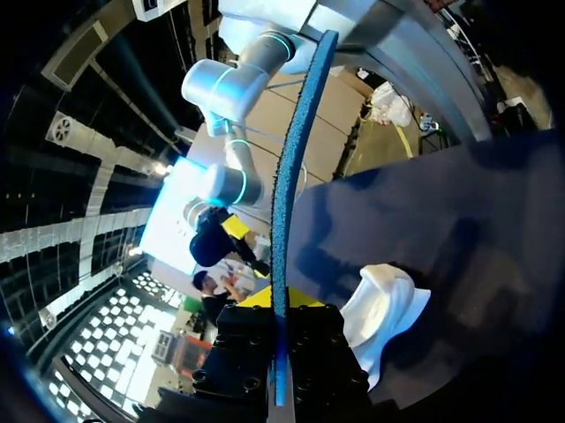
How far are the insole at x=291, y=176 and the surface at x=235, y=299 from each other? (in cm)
202
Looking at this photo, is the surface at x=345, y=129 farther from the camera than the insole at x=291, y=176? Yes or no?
Yes.
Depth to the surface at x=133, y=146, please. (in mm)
3845
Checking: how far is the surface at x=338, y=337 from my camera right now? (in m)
0.06
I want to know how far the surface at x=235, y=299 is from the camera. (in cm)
181
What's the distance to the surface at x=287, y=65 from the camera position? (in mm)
464
